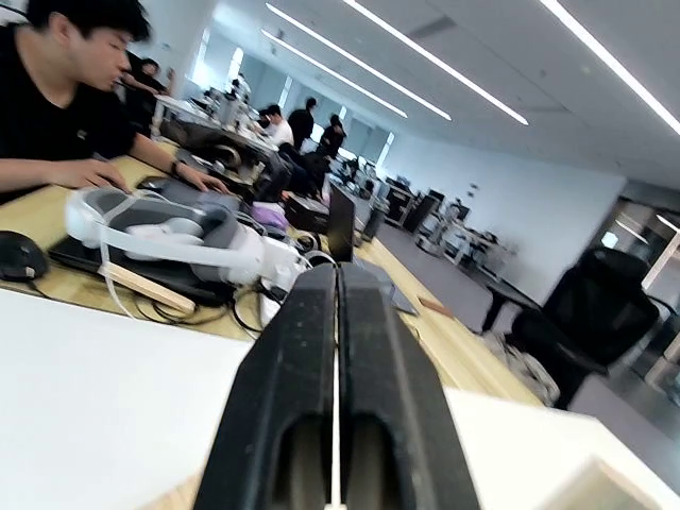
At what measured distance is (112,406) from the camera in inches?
13.22

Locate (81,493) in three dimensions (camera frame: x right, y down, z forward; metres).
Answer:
(-0.207, 0.187, 0.257)

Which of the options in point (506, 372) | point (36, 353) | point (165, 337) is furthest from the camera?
point (506, 372)

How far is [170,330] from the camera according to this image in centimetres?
47.7

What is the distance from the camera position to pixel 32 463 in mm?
259

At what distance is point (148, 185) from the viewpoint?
3.340 ft

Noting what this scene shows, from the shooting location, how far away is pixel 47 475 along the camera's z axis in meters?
0.257

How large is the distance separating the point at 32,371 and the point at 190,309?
0.210 metres

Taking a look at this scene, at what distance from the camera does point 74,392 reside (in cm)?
33.2

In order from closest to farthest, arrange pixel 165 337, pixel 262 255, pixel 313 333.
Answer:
pixel 313 333 < pixel 165 337 < pixel 262 255

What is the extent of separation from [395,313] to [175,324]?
0.510 meters

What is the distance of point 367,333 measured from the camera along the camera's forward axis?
0.216ft

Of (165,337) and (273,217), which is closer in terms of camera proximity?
(165,337)

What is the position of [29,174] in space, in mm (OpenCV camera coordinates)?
(-684, -195, 708)

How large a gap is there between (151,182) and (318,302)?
1.186 m

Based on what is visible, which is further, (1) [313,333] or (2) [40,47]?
(2) [40,47]

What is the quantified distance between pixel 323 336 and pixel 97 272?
585mm

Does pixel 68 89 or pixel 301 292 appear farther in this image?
pixel 68 89

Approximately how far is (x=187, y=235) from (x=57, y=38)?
547 mm

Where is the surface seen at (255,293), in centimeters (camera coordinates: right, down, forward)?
(-17.1, 6.4, 66.8)

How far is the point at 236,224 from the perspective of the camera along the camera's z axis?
59.6 centimetres

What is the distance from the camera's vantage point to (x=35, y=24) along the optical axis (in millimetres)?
662

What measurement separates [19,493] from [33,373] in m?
0.131
